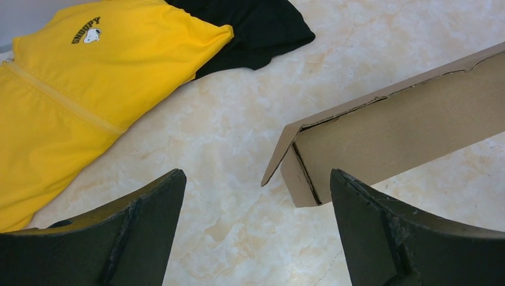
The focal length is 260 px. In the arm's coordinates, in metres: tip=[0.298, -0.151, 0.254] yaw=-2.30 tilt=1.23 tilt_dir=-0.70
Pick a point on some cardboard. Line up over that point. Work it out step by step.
Cardboard: at (381, 134)
Spot straight below the gripper: (272, 214)
Gap right in the picture ≈ 0.096 m
Gap up in the picture ≈ 0.044 m
Picture right, in the arm's axes = (cos(yaw), sin(yaw)) = (cos(-2.30), sin(-2.30)) = (-0.666, -0.746)
Picture up, in the arm's axes = (-sin(yaw), cos(yaw)) = (0.746, -0.666)
Move = gap right * picture right + gap up * picture up = 0.096 * (-0.666, -0.746) + 0.044 * (0.746, -0.666) = (-0.031, -0.101) m
Target = tip + move = (0.298, -0.151) + (-0.031, -0.101) = (0.267, -0.252) m
Distance to move = sqrt((-0.031)^2 + (-0.101)^2) = 0.106 m
Lined up to begin with (within 0.02 m)? 0.106 >= 0.02, so no
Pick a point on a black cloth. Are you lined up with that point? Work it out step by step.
Black cloth: at (272, 32)
Spot straight below the gripper: (272, 214)
Gap right in the picture ≈ 0.007 m
Gap up in the picture ≈ 0.306 m
Picture right, in the arm's axes = (cos(yaw), sin(yaw)) = (cos(-2.30), sin(-2.30)) = (-0.666, -0.746)
Picture up, in the arm's axes = (-sin(yaw), cos(yaw)) = (0.746, -0.666)
Move = gap right * picture right + gap up * picture up = 0.007 * (-0.666, -0.746) + 0.306 * (0.746, -0.666) = (0.224, -0.209) m
Target = tip + move = (0.298, -0.151) + (0.224, -0.209) = (0.522, -0.360) m
Distance to move = sqrt(0.224^2 + (-0.209)^2) = 0.306 m
Lined up (within 0.02 m)? 0.306 >= 0.02, so no
